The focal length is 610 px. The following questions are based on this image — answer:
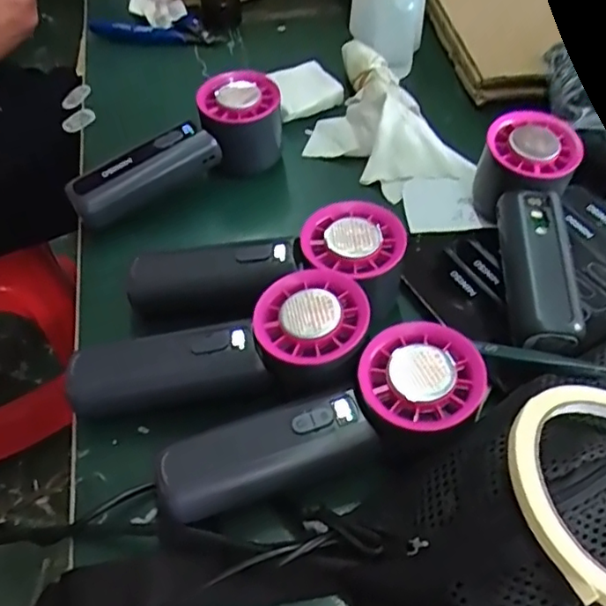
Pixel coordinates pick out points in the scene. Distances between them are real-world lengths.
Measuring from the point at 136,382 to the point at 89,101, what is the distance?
1.016 ft

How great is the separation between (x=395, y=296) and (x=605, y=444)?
0.146 meters

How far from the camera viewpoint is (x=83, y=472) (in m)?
0.311

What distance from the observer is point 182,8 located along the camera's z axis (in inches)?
23.54

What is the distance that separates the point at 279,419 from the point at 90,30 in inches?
17.49

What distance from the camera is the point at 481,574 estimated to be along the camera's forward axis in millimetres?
229

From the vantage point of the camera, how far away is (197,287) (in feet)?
1.156

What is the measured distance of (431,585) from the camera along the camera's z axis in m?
0.239

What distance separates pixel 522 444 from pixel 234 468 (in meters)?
0.125

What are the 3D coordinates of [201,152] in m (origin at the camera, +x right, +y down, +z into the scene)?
(-0.070, -0.103, 0.420)

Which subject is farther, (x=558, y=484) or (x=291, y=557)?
(x=291, y=557)

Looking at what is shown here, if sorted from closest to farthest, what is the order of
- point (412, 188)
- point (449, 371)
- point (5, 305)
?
point (449, 371)
point (412, 188)
point (5, 305)

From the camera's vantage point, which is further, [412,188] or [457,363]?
[412,188]

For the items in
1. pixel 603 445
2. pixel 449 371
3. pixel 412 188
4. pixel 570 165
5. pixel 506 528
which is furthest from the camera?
pixel 412 188

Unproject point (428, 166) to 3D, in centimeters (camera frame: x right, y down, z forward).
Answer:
(9.2, -10.1, 45.1)

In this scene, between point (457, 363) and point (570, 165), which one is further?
point (570, 165)

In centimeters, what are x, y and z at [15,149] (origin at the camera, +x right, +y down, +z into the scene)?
(-26.1, -13.9, 55.6)

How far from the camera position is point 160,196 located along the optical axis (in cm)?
42.7

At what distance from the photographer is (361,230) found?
34.3cm

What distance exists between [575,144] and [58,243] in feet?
1.964

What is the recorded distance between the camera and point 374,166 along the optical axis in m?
0.448

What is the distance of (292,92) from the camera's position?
500 mm

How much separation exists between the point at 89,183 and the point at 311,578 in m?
0.280
